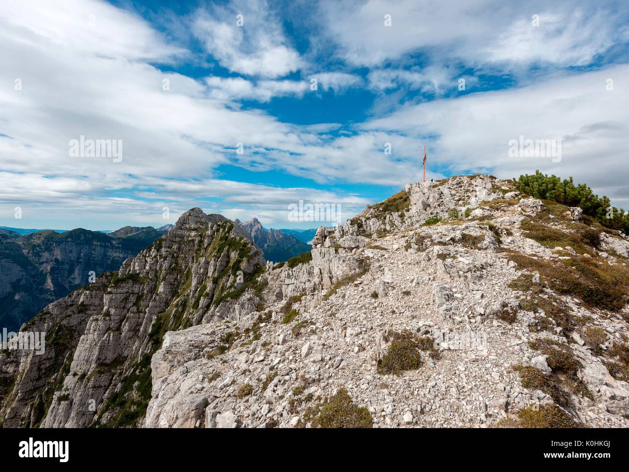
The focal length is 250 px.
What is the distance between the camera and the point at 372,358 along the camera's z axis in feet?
55.1

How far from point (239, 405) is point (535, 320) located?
19.9 metres

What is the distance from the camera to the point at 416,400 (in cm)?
1336

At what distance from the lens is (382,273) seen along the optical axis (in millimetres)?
25575

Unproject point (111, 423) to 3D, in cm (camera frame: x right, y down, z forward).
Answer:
(-6093, 5622, 7601)

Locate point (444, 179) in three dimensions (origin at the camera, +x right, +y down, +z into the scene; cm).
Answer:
(3925, -1687, 7692)

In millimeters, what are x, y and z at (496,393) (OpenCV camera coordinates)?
(9296, 8098, 13006)

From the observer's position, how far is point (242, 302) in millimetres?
38074

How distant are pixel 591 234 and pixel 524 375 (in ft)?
87.0

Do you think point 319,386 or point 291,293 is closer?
point 319,386

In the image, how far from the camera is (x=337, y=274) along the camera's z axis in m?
28.2

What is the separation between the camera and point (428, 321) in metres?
18.6

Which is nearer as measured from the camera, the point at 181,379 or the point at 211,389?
the point at 211,389

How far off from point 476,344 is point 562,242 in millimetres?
19456

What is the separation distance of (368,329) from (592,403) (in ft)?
39.3

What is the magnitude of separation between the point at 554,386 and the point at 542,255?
1650 centimetres

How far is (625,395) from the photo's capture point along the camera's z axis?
1245cm

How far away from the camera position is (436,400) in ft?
43.3

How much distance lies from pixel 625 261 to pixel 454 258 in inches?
682

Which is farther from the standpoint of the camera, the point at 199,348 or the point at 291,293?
the point at 291,293

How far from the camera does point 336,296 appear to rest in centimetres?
2463
